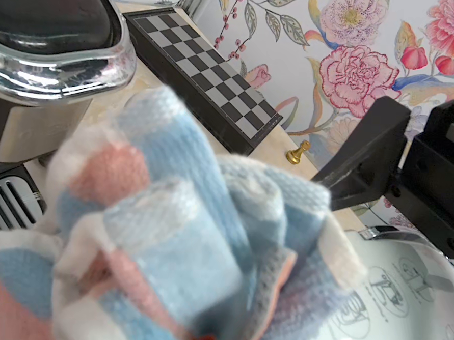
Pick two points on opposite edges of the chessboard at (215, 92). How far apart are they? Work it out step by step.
Actual size ~ 31.1 cm
Endpoints: (138, 12), (261, 140)
Size in pixels = sqrt((261 - 138)**2 + (140 - 12)**2) = 178 px
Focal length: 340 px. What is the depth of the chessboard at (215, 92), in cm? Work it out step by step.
Depth = focal length * actual size / size in pixels = 340 * 31.1 / 178 = 59.4 cm
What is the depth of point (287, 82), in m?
0.793
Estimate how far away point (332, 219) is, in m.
0.073
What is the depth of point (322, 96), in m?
0.750
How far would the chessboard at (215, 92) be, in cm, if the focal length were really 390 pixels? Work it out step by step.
Depth = focal length * actual size / size in pixels = 390 * 31.1 / 178 = 68.1 cm
